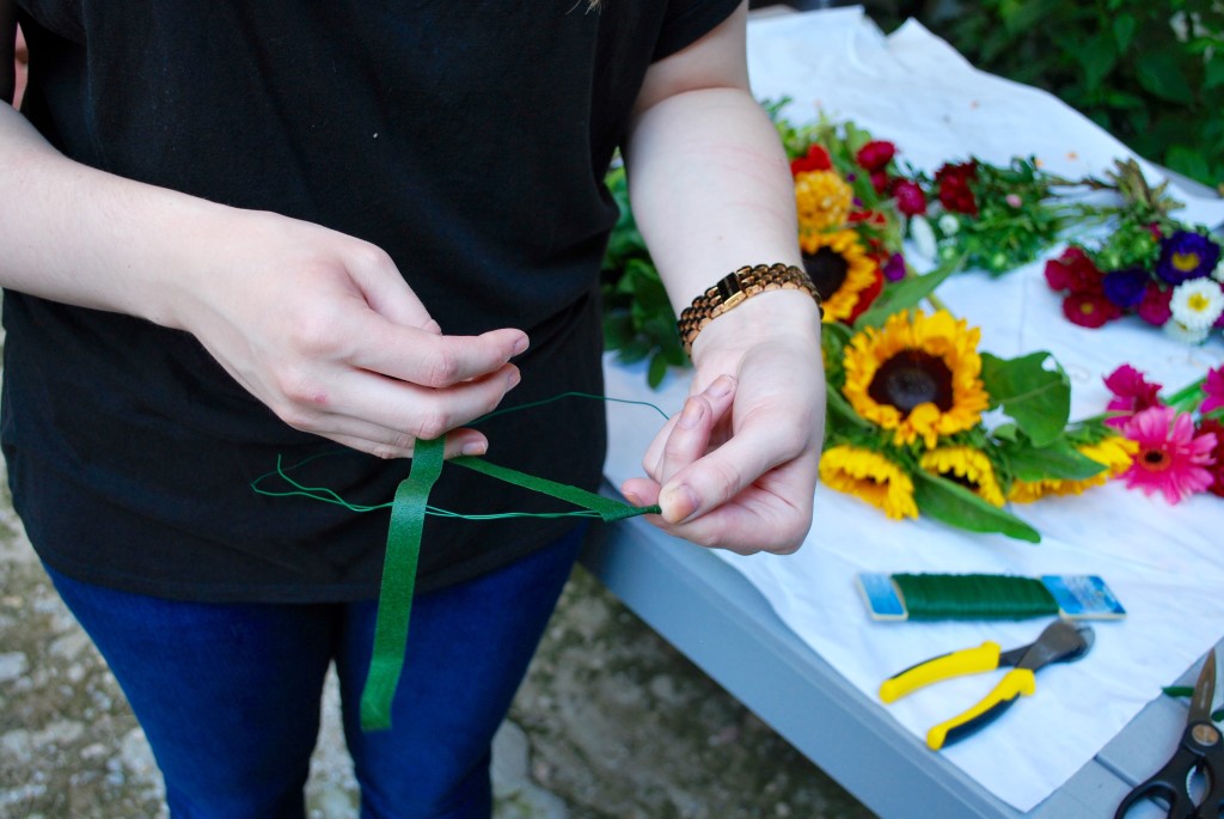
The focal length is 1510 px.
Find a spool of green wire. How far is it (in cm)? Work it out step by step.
Location: (973, 597)
Endpoints: (898, 590), (1057, 601)
Apparent size = sqrt((1057 - 898)^2 + (601 - 590)^2) = 159 px
Real size ≈ 10.5 cm
Distance from the camera = focal length * real size / apparent size = 1510 * 10.5 / 159 = 99.7 cm
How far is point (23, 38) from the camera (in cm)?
72.2
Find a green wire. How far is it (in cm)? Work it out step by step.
Location: (430, 509)
Endpoints: (255, 491), (666, 417)
Apparent size = sqrt((666 - 255)^2 + (491 - 417)^2) = 418 px
Real size ≈ 21.5 cm
Distance from the camera = focal length * real size / apparent size = 1510 * 21.5 / 418 = 77.7 cm
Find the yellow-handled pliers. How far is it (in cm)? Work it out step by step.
Location: (983, 661)
Endpoints: (885, 701), (1093, 634)
Apparent size = sqrt((1093 - 885)^2 + (701 - 634)^2) = 219 px
Real size ≈ 13.8 cm
Distance from the camera = focal length * real size / apparent size = 1510 * 13.8 / 219 = 95.2 cm
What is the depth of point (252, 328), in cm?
62.9
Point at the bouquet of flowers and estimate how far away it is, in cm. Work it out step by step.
Location: (946, 428)
Endpoints: (830, 387), (1119, 472)
Apparent size = sqrt((1119 - 830)^2 + (472 - 387)^2) = 301 px
Real size ≈ 21.3 cm
Distance from the camera = focal length * real size / apparent size = 1510 * 21.3 / 301 = 106.9 cm
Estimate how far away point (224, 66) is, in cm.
68.1
